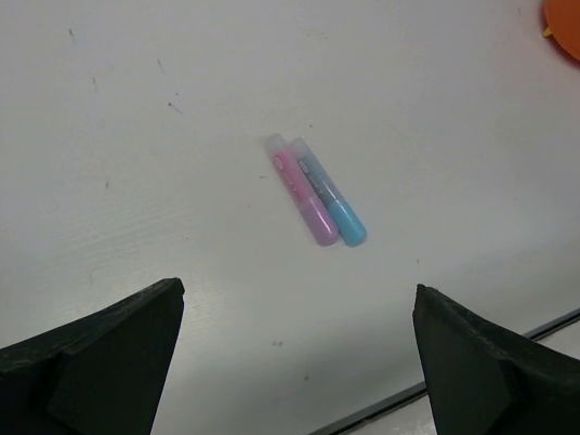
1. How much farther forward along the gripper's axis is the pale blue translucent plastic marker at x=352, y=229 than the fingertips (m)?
Around 0.187 m to go.
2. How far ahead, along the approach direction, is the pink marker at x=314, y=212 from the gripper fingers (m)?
Approximately 0.197 m.
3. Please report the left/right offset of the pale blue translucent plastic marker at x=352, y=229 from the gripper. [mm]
Estimate: 42 mm to the right.
